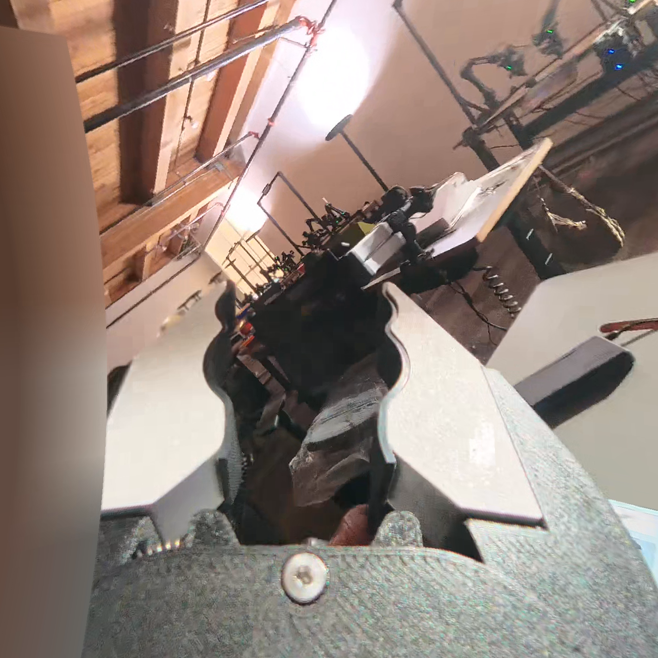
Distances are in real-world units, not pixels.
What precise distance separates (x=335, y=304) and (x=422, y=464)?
54.76 inches

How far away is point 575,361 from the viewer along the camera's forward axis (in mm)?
501

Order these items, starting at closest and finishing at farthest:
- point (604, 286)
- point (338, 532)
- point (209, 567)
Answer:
point (209, 567) < point (338, 532) < point (604, 286)

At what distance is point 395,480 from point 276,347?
1.46m

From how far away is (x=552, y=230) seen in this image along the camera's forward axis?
1699mm

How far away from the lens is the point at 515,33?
2884 millimetres

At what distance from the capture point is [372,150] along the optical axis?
4596 mm

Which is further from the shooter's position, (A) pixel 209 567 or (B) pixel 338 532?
(B) pixel 338 532

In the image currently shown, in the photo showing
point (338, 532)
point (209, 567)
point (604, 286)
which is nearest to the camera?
point (209, 567)

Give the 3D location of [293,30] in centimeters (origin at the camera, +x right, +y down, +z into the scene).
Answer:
(-38.8, -315.8, 385.3)

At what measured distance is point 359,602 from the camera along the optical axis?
0.05 meters

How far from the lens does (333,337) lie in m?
1.47

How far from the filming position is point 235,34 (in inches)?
159.73

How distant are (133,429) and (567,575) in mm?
78

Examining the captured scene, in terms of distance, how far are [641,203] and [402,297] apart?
9.996 ft

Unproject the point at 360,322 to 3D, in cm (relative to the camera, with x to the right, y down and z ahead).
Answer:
(11.2, -2.6, 143.7)

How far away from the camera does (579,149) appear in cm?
277.3

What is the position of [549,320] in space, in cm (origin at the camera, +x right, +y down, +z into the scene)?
(35.9, -1.5, 63.9)

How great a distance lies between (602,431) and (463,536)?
0.46 m

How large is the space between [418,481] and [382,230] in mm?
1331

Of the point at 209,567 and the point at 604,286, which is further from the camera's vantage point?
the point at 604,286

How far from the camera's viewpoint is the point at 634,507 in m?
0.35
